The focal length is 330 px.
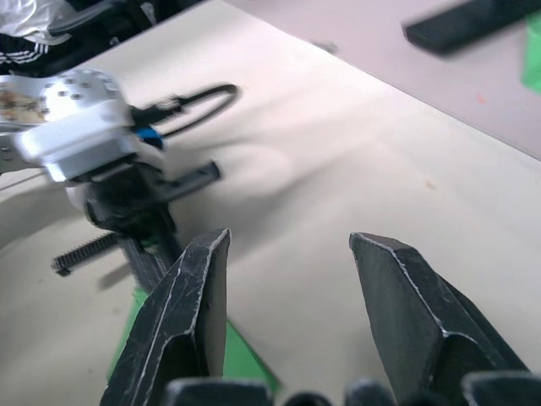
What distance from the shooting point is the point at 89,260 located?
21.3cm

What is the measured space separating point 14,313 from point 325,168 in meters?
0.232

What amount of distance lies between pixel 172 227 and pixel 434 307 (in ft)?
0.526

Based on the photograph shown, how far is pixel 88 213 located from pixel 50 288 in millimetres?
81

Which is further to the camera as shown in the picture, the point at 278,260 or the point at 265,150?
the point at 265,150

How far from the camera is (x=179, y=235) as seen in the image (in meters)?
0.229

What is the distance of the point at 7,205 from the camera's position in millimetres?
303

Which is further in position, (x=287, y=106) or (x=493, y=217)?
(x=287, y=106)

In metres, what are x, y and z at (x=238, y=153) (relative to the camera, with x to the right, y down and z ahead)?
(-0.026, -0.037, 0.264)

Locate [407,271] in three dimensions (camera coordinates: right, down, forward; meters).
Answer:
(0.029, 0.015, 0.071)

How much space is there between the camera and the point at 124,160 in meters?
0.182

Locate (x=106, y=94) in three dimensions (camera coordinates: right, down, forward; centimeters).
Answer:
(-9.9, -6.4, 19.8)

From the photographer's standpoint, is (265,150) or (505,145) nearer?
(505,145)

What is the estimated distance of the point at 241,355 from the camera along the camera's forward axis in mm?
163

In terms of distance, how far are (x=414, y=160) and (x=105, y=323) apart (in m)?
0.221

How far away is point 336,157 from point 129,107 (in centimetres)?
14.0

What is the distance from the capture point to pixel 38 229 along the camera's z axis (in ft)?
0.887

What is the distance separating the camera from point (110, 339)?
0.190 metres

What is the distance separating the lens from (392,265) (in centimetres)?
7.6

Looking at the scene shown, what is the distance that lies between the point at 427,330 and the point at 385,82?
262 millimetres

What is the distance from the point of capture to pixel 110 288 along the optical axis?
0.214 m
